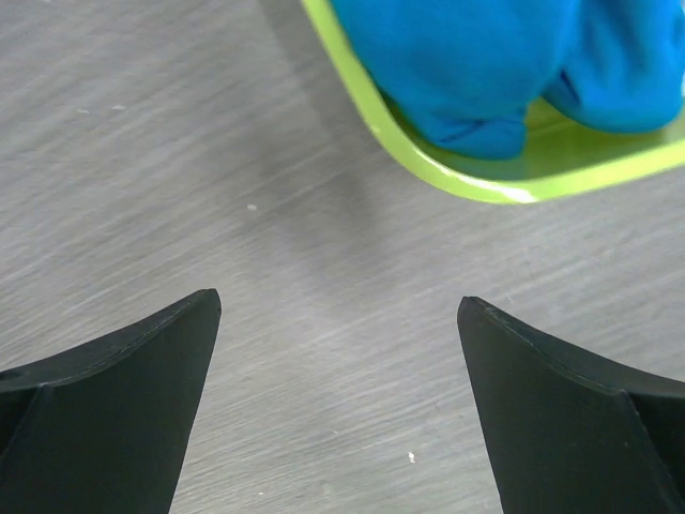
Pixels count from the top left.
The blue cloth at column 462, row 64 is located 9cm from the end effector's fingertips.
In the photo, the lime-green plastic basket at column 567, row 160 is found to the right of the gripper.
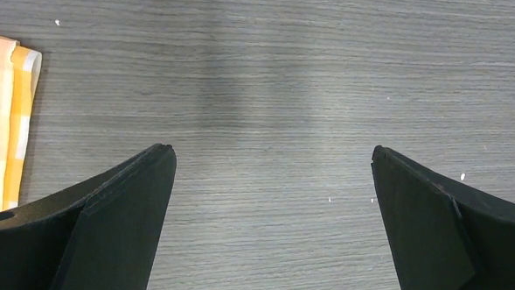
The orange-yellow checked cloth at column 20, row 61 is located 15cm from the end effector's fingertips.
